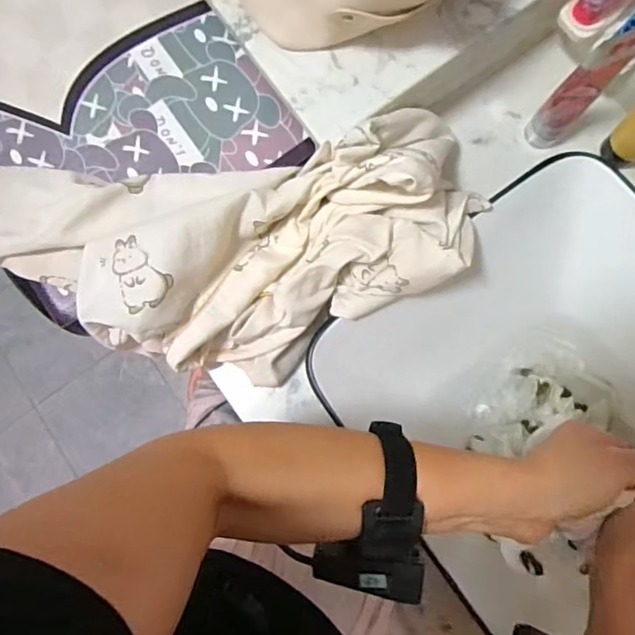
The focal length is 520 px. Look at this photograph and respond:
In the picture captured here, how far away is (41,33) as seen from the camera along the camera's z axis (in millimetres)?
445

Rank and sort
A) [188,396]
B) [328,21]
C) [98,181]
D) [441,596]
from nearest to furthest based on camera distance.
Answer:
[328,21] < [98,181] < [441,596] < [188,396]

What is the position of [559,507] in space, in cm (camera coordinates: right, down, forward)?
(14.4, 11.3, 31.6)

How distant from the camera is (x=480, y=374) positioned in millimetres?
522

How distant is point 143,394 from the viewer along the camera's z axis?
1.172 metres

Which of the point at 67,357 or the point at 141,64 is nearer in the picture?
the point at 141,64

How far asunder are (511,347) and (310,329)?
0.685 ft

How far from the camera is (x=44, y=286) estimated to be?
42.5 centimetres

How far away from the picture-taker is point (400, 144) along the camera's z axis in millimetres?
441

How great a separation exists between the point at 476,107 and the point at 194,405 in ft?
2.709

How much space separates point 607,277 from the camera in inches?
18.87

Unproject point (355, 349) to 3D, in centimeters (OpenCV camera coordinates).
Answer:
(3.3, 2.7, 46.3)

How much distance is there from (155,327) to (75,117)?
0.662 ft

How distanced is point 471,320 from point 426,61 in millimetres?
241

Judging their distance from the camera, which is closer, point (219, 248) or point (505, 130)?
point (219, 248)

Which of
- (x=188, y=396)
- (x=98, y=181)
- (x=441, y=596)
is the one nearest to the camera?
(x=98, y=181)

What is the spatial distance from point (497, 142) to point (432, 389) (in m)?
0.250

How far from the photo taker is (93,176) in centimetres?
42.8

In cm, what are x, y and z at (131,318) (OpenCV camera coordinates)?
(-14.5, 0.0, 40.2)

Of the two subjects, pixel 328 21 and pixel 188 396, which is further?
pixel 188 396

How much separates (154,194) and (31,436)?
0.922m

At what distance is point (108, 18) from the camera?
1.479 feet

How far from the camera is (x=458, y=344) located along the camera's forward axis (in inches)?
20.16
